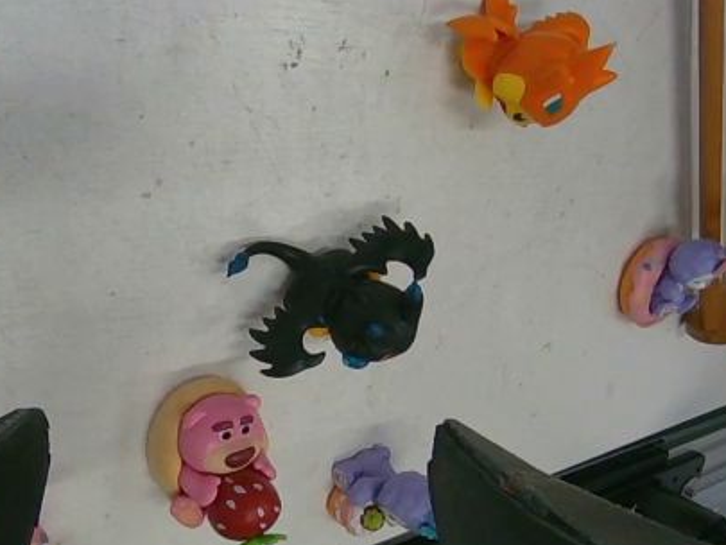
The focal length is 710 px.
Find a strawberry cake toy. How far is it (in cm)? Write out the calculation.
Location: (210, 459)
Endpoints: (162, 486), (269, 464)
Apparent size = √((269 - 162)² + (486 - 464)²) = 109 px
Physical size ≈ 4.7 cm
Distance from the camera = focal length × physical size / apparent size = 710 × 4.7 / 109 = 30.6 cm
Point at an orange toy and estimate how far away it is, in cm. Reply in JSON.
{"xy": [540, 72], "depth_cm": 29.1}
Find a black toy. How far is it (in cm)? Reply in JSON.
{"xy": [337, 298], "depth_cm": 29.5}
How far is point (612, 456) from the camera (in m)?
0.557
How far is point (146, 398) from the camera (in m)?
0.300
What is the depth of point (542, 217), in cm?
40.3
